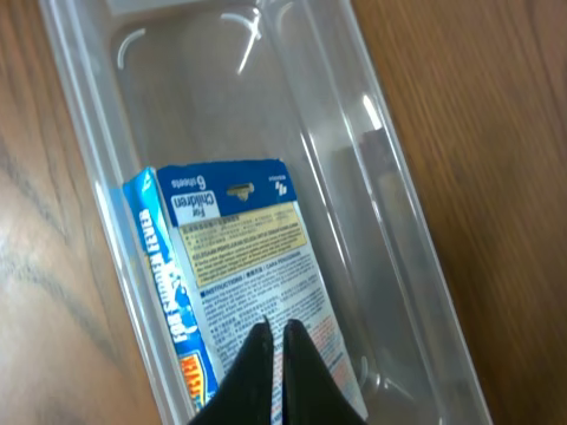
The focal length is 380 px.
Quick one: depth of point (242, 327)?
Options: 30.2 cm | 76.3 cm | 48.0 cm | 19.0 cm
19.0 cm
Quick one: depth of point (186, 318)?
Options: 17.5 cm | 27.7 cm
17.5 cm
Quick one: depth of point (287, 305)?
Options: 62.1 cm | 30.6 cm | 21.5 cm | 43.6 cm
21.5 cm
